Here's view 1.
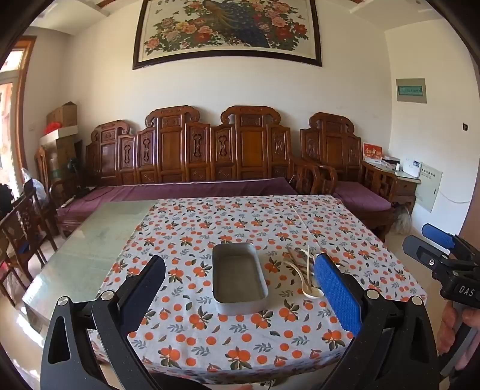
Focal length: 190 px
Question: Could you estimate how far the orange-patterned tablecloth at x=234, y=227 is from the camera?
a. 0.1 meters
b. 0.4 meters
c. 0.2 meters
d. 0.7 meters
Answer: d

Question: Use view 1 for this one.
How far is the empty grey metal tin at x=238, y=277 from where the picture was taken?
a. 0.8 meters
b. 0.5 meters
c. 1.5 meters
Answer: b

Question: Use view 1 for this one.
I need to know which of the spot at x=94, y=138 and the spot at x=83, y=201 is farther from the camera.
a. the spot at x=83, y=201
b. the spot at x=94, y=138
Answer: b

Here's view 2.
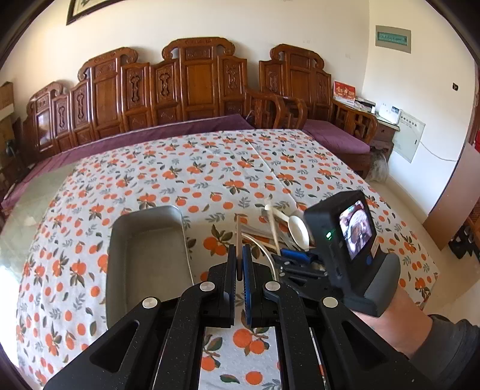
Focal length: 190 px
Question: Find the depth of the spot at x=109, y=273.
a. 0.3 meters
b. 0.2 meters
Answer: b

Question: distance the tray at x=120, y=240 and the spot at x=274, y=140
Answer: 0.6 meters.

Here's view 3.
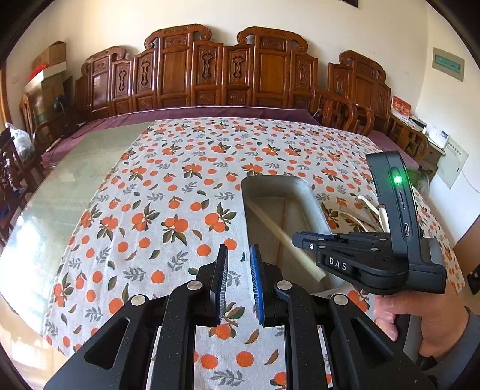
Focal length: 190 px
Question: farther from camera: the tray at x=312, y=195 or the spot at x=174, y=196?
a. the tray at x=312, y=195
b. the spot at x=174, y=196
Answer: b

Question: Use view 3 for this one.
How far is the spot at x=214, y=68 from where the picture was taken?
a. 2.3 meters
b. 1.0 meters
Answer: b

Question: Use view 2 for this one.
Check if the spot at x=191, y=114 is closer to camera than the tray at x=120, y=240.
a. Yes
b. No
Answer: b

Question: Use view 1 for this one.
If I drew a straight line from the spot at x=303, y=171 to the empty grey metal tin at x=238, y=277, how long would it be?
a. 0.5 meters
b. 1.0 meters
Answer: b

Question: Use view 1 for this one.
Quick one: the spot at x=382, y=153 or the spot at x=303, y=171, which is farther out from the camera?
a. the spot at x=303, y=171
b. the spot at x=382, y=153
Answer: b

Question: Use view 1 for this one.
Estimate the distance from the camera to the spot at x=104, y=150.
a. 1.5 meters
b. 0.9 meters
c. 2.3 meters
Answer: a

